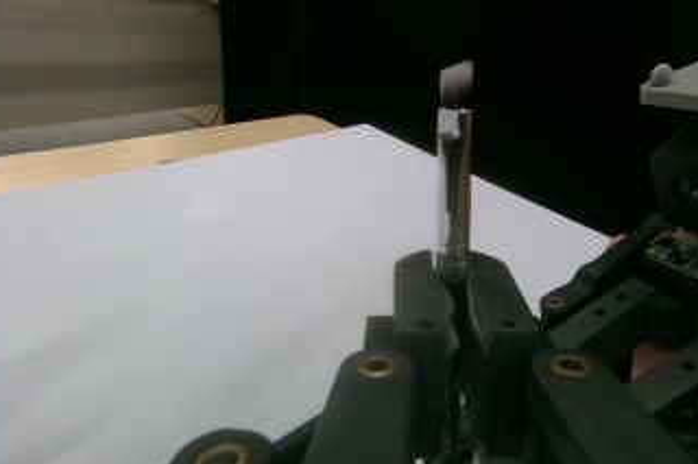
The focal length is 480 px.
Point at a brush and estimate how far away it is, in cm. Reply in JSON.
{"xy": [454, 114], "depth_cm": 8.7}
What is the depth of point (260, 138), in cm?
55.3
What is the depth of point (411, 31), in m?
1.118
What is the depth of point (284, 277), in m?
0.318
